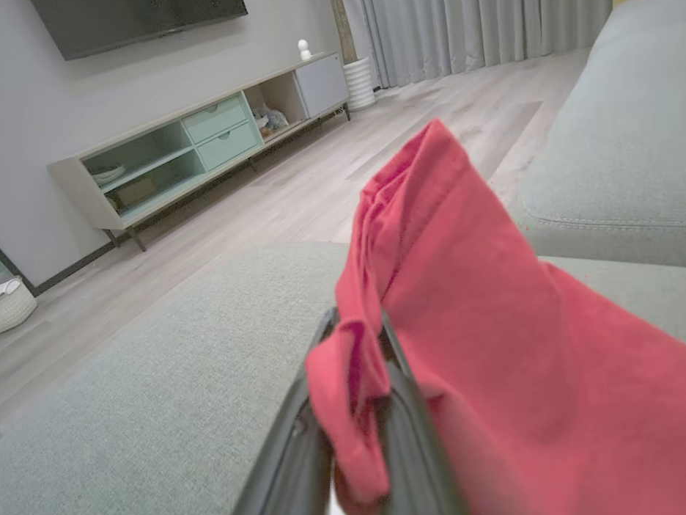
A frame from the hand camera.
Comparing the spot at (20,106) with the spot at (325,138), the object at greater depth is the spot at (325,138).
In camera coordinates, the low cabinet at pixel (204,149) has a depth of 6.6 ft.
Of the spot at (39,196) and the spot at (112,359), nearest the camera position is the spot at (112,359).
